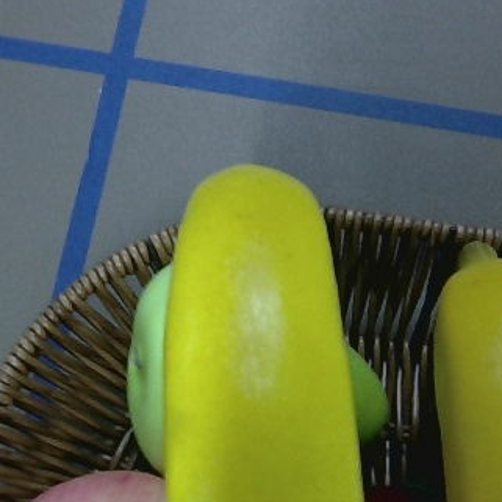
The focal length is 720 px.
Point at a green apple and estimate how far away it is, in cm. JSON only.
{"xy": [144, 369], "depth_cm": 20.8}
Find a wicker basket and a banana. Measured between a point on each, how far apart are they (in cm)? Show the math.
Wicker basket: at (50, 421), depth: about 25.9 cm
Banana: at (266, 499), depth: about 12.8 cm
Offset in the image plane: about 6.8 cm
Depth offset = 25.9 - 12.8 = 13.1 cm
Straight-line distance = sqrt(offset in the image plane^2 + depth offset^2) = sqrt(6.8^2 + 13.1^2) = 14.8 cm
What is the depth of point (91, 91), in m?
0.320
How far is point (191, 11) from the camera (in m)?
0.325
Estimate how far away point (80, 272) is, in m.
0.303
